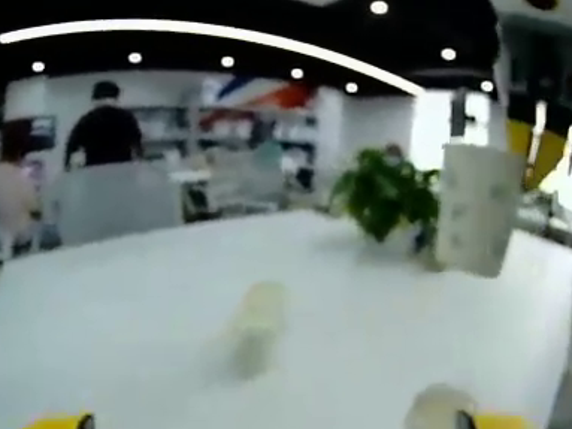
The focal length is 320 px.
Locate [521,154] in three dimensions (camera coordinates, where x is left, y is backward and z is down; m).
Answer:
(-0.155, -0.167, -0.049)

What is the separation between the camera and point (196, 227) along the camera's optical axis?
1.14m

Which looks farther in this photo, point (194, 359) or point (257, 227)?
point (257, 227)

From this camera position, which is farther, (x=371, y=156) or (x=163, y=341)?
(x=371, y=156)

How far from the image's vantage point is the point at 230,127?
5.57 m

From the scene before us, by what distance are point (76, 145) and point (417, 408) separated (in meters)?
2.56

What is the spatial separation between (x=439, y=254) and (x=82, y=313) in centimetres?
60.5

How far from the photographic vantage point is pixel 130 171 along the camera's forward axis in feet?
3.47

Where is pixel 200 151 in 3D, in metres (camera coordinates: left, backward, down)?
(1.424, -5.269, -1.112)

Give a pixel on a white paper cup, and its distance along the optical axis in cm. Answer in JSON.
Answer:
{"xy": [478, 205], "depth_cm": 17.9}

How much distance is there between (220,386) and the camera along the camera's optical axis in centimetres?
35.9

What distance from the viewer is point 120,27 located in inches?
109.97

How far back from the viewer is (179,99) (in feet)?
16.39

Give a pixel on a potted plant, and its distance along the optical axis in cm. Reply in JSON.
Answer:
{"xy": [384, 190], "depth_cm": 78.5}

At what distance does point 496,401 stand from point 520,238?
57.92 inches

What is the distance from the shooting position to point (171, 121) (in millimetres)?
4938

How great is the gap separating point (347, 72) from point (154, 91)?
4.08 m

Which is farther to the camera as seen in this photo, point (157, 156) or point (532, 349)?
point (157, 156)

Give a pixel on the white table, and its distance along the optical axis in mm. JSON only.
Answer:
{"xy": [130, 362], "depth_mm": 384}

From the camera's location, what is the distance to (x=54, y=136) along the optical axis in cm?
234.6
